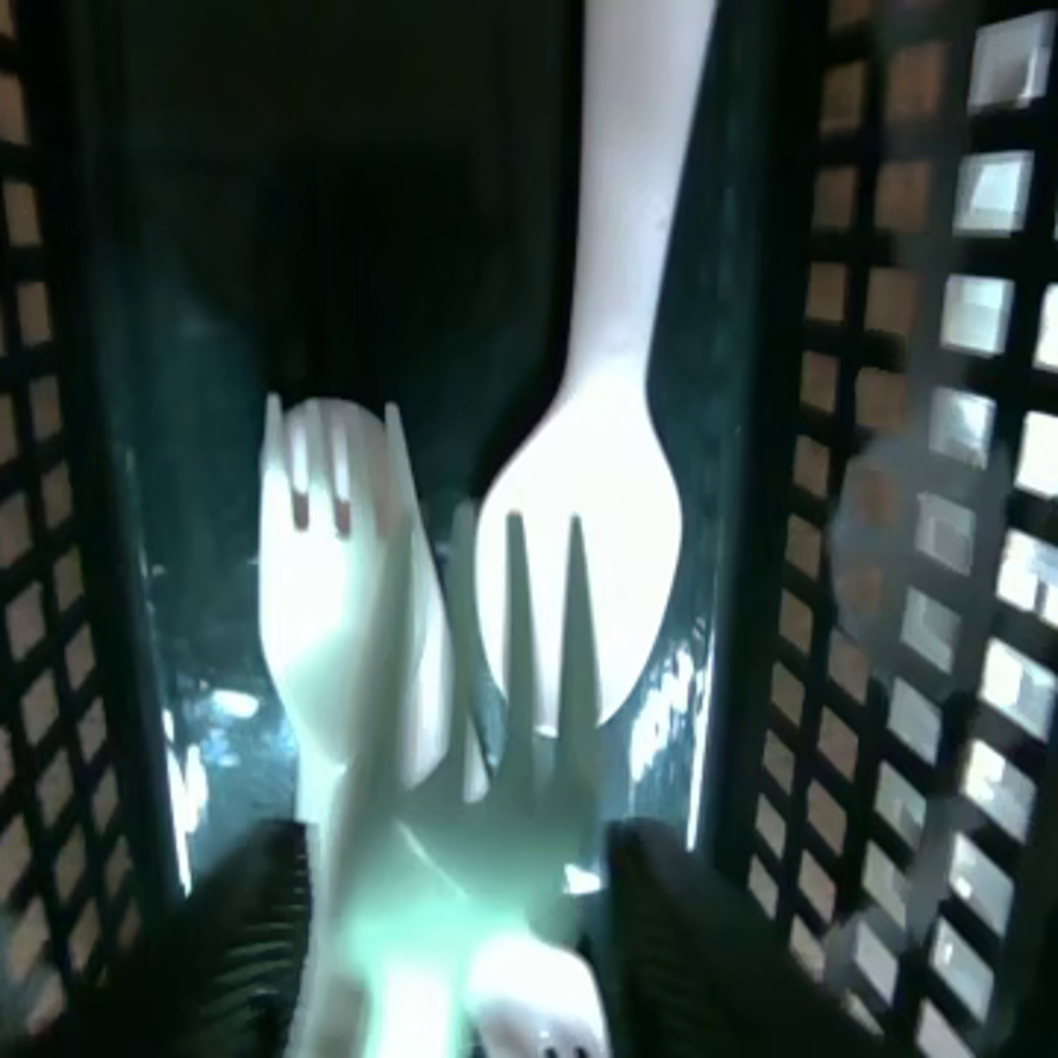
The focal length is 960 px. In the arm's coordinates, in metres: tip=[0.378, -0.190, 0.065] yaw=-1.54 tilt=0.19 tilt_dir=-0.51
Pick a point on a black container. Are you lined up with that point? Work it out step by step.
Black container: at (145, 174)
Going straight down, the gripper lands at: (396, 612)
Offset right in the image ≈ -0.036 m
Offset up in the image ≈ 0.069 m
Image right, in the arm's axes = (cos(yaw), sin(yaw)) = (cos(-1.54), sin(-1.54)) = (0.031, -1.000)
Image up, in the arm's axes = (-sin(yaw), cos(yaw)) = (1.000, 0.031)
Move = offset right · image right + offset up · image up = -0.036 · (0.031, -1.000) + 0.069 · (1.000, 0.031) = (0.068, 0.038) m
Target = tip + move = (0.378, -0.190) + (0.068, 0.038) = (0.446, -0.152) m
Distance to move = √(0.068² + 0.038²) = 0.078 m
Lined up (within 0.02 m)? 0.078 ≥ 0.02, so no
